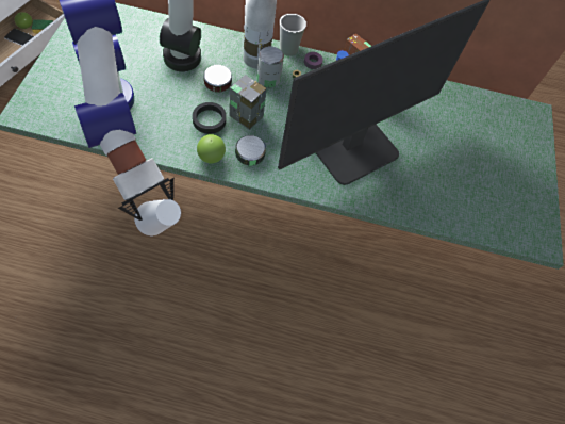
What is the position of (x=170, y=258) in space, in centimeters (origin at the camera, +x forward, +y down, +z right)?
(220.9, 19.3, -46.9)

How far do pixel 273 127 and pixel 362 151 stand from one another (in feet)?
0.878

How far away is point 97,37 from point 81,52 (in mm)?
50

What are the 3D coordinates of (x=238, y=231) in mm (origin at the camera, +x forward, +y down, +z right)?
(2298, 85, -191)

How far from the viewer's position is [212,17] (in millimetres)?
1896

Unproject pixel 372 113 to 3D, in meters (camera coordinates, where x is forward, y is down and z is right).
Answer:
(1.365, -0.260, 0.239)

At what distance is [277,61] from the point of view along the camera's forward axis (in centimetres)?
150.3

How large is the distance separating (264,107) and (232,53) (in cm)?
27.4

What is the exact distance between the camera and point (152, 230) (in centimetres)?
122.2

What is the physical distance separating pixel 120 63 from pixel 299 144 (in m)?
0.520

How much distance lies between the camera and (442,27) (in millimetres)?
1186

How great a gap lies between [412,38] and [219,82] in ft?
2.024

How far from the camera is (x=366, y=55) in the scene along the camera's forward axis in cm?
110.5

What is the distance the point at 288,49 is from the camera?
163.5cm

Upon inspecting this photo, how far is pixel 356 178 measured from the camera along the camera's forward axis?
1463 mm

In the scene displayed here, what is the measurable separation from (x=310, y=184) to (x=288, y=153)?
0.187 meters

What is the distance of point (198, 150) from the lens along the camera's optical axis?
4.604 ft

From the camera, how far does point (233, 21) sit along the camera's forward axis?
1.892 metres
